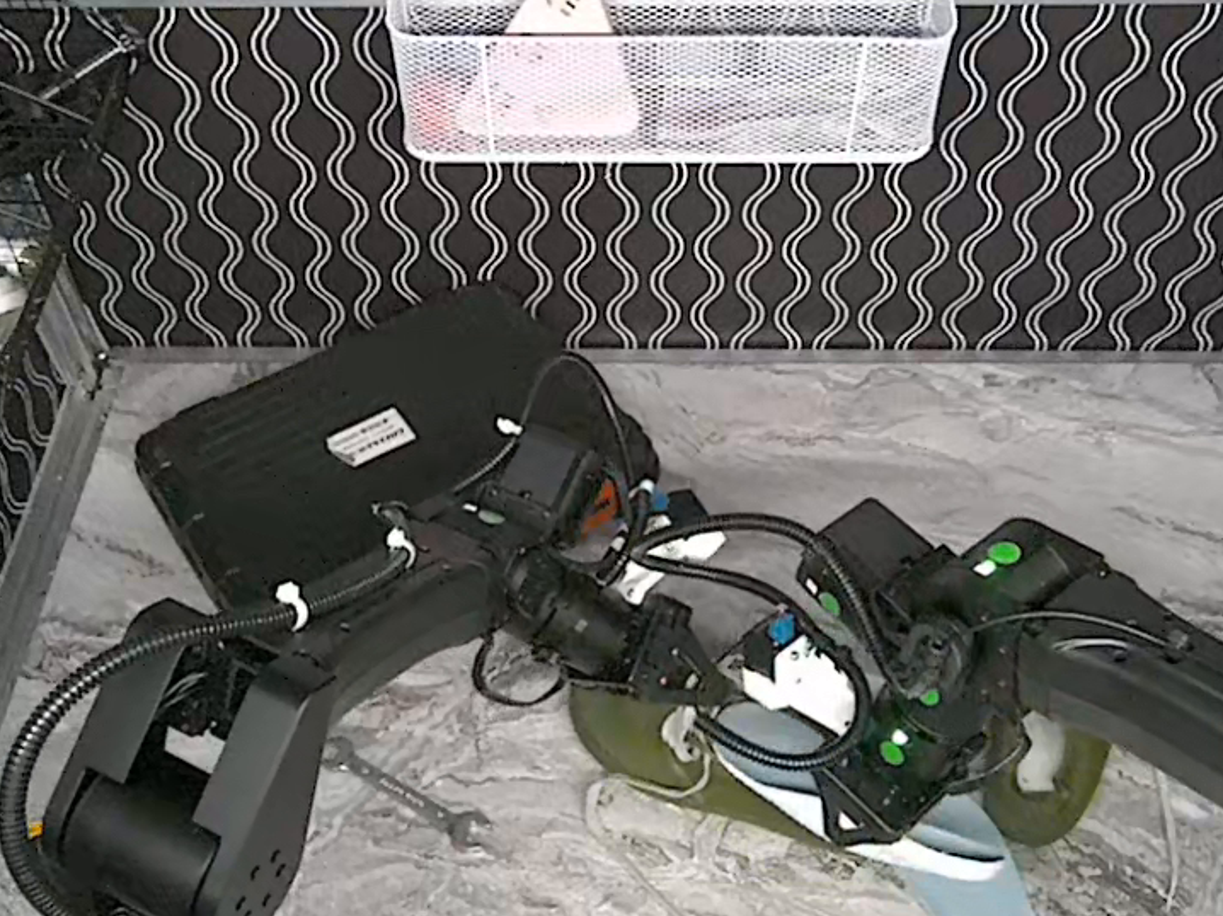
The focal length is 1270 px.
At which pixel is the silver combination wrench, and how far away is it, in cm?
(467, 824), 93.1 cm
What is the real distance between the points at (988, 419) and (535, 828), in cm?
57.5
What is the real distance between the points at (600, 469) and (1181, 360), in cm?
71.0
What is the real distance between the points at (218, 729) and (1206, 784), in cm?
42.2
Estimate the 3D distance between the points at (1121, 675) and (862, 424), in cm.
65.2
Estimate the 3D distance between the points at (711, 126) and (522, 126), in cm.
13.7
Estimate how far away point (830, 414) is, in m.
1.193
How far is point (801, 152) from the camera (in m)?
0.933
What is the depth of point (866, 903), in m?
0.898
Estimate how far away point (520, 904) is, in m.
0.898
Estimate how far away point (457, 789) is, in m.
0.954
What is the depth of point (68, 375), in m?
1.254
